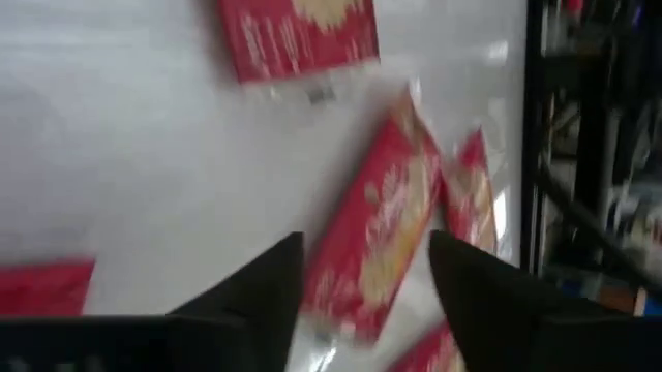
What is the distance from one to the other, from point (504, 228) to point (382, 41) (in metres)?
0.352

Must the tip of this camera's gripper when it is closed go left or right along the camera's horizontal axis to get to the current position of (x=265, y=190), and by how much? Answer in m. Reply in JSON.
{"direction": "left", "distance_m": 0.044}

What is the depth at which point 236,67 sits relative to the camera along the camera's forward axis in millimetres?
137

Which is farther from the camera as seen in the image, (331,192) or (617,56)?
(617,56)

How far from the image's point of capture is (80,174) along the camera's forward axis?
0.110m

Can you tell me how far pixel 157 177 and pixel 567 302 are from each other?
132 mm

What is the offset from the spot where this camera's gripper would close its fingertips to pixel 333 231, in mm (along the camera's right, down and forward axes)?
(-10, 5, 81)

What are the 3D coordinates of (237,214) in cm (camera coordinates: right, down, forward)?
(-4.5, 1.2, 15.6)

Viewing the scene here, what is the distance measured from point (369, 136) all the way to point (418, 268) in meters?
0.138

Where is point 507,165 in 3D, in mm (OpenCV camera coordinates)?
(229, -31, 440)

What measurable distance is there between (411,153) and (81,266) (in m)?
0.196

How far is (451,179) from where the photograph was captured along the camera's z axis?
303mm

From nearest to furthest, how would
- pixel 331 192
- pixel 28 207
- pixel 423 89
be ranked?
pixel 28 207
pixel 331 192
pixel 423 89

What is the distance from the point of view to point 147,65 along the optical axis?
0.397 ft

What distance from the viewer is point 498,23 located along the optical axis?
0.356 meters

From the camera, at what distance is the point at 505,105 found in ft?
1.327

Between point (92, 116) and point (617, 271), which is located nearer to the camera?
point (92, 116)

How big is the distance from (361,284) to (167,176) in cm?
13.1

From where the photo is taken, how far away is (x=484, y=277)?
0.072 metres

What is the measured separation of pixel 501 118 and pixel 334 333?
32.7cm

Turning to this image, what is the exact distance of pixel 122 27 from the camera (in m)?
0.114

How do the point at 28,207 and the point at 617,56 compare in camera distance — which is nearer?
the point at 28,207

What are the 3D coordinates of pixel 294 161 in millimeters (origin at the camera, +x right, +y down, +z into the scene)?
(-21, -15, 178)

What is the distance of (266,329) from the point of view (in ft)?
0.230

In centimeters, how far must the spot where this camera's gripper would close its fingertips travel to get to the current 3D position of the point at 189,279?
8.1

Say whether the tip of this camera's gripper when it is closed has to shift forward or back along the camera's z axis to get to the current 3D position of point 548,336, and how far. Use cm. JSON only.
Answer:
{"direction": "back", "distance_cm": 5.6}

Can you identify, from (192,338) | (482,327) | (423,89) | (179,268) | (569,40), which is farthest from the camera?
(569,40)
